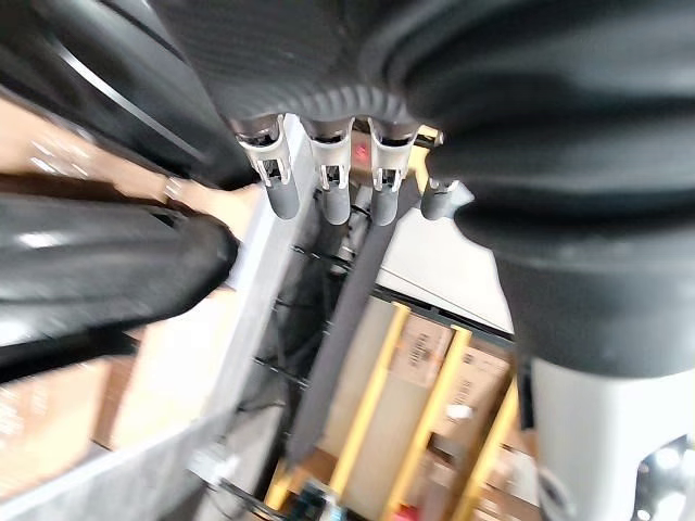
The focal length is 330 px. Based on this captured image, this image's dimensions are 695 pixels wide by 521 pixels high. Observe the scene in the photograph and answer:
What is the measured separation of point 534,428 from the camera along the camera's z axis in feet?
0.230

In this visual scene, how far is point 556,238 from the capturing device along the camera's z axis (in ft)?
0.168

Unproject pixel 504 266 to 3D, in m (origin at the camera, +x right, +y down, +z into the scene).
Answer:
(0.028, -0.001, 0.064)

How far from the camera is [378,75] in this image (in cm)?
6.9

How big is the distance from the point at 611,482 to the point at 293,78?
10.5 centimetres

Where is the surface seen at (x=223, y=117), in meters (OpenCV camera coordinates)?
(-0.040, -0.046, 0.098)

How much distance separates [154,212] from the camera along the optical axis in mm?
298

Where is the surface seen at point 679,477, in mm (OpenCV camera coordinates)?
(57, 36, 57)

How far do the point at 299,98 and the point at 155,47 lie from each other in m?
0.251

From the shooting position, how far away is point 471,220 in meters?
0.067

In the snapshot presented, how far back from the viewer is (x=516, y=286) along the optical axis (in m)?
0.062

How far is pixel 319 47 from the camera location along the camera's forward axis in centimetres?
6.6

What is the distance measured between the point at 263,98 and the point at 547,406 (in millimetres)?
98

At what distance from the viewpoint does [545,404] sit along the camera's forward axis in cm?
6.6

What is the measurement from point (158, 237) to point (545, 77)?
1.117 ft

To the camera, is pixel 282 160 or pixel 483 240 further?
pixel 282 160

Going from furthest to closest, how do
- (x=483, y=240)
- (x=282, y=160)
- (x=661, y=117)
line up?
(x=282, y=160) > (x=483, y=240) > (x=661, y=117)

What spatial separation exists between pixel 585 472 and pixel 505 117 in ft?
0.217

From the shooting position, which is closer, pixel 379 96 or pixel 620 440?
pixel 620 440

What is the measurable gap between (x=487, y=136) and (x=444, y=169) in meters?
0.012

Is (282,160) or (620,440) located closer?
(620,440)

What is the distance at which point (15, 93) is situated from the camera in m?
0.187

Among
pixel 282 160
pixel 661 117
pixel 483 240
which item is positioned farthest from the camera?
pixel 282 160
